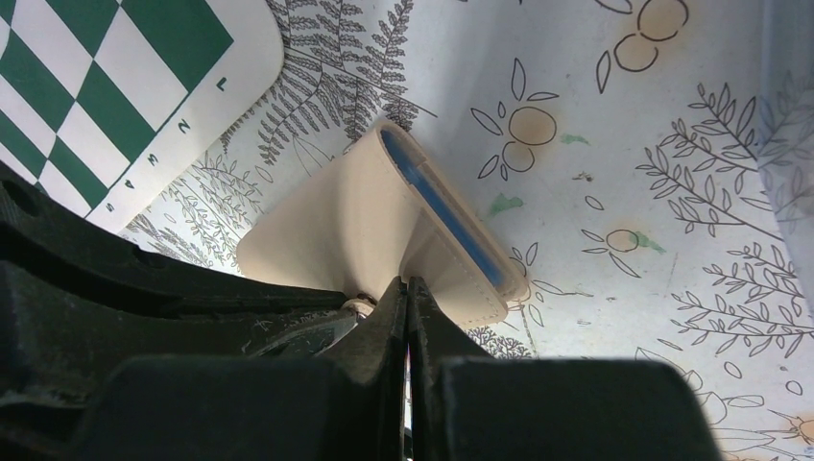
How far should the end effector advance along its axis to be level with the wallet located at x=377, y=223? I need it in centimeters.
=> 1.1 centimeters
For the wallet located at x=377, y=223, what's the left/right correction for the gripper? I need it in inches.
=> left: 0.4 inches
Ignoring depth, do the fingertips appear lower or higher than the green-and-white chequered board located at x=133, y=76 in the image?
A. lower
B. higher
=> A
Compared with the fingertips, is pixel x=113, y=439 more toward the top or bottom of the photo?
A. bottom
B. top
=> A
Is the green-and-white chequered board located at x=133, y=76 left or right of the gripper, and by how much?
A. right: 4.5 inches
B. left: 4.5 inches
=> B
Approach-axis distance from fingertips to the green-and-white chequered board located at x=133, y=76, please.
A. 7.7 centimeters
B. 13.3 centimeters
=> A
